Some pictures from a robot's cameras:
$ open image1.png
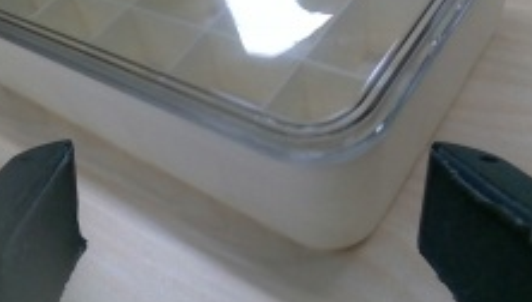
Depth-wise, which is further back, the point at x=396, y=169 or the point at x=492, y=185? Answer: the point at x=396, y=169
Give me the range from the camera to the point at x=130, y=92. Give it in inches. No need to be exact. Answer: 8 in
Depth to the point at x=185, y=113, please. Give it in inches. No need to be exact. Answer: 7 in
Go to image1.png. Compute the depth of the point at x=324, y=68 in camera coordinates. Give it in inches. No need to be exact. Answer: 9 in
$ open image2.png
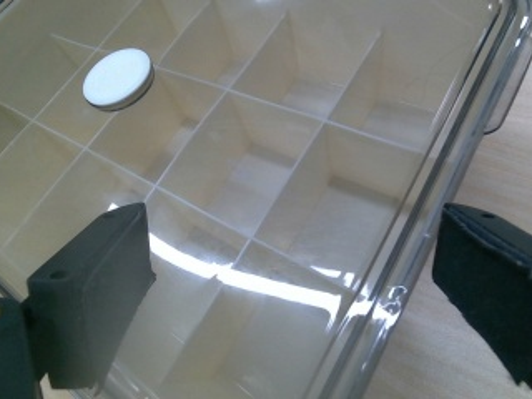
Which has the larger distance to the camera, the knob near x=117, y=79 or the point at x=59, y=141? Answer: the point at x=59, y=141
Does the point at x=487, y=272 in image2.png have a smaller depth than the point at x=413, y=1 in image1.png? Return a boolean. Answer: true
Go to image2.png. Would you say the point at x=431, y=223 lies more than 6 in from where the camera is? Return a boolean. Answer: false
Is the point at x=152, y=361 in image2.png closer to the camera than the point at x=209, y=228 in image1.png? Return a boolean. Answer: true
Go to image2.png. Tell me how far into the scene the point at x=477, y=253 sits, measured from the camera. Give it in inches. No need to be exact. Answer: 3 in
